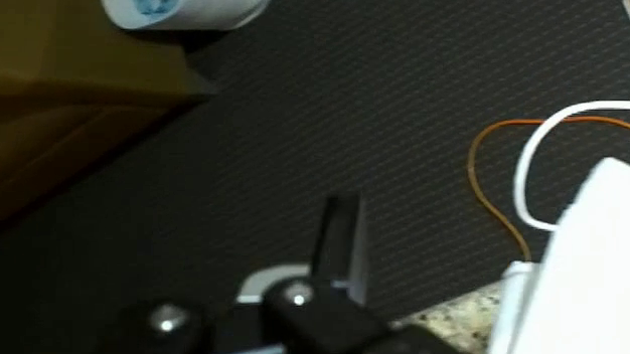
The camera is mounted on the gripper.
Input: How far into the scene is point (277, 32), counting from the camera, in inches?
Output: ~85.1 inches
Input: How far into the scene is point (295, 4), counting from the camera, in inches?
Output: ~83.5 inches
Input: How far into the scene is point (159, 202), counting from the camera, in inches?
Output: ~96.5 inches
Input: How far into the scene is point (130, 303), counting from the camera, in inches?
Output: ~99.8 inches
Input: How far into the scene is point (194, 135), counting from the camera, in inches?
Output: ~92.9 inches
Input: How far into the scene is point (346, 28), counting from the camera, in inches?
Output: ~79.4 inches
